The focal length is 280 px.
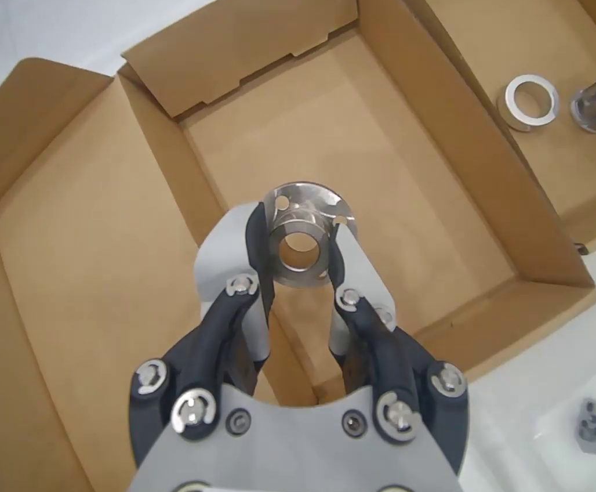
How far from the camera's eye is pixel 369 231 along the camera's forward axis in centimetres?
24.3

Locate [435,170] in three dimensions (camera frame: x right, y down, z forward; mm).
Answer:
(121, -66, 244)

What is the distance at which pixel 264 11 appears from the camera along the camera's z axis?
0.203 metres

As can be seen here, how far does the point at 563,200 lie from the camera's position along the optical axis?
242 millimetres

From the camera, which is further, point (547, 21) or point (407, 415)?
point (547, 21)

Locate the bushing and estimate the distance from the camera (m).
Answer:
[307, 205], 0.139 m

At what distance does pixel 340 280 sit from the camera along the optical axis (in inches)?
4.24

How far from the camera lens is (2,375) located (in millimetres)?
206

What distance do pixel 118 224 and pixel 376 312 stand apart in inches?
7.79

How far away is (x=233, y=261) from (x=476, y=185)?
22.2 cm

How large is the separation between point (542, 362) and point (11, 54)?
0.684 metres

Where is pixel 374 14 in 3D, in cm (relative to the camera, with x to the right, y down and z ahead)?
(6.6, -19.8, 22.3)

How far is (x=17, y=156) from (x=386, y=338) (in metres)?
0.301

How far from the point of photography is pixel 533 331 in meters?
0.171

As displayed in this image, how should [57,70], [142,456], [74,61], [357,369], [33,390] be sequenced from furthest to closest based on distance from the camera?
[74,61]
[33,390]
[57,70]
[357,369]
[142,456]

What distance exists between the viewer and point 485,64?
25.1 cm

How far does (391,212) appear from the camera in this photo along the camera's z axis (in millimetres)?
244

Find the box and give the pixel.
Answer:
(356,143)

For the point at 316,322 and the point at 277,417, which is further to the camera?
the point at 316,322
